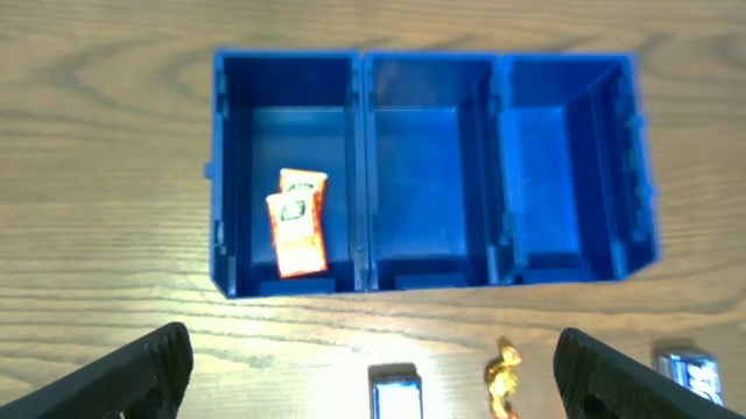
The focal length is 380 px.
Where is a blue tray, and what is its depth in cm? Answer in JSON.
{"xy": [426, 279], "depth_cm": 29.0}
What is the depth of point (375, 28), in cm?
35.1
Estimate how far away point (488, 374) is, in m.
0.312
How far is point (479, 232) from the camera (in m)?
0.298
